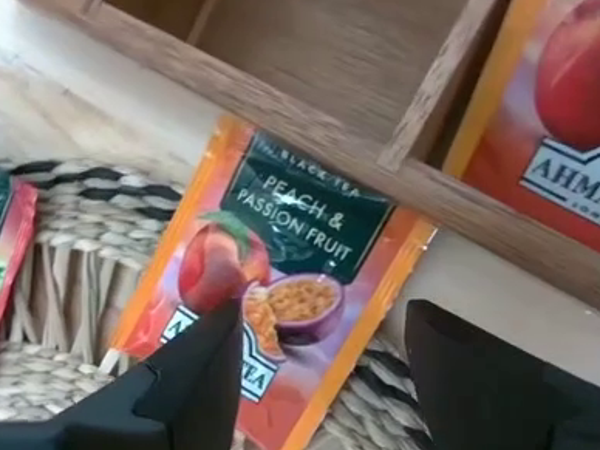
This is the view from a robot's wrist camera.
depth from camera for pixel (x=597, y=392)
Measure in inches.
Roughly 2.6 in from the viewpoint.
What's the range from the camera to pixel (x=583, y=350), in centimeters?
It's roughly 12.5 cm from the lens.
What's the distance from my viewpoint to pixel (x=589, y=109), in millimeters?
Around 87 mm.
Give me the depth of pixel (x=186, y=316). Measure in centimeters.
The depth is 14.3 cm.
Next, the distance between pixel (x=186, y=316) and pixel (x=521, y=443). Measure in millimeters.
~99 mm
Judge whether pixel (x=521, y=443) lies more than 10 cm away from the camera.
No
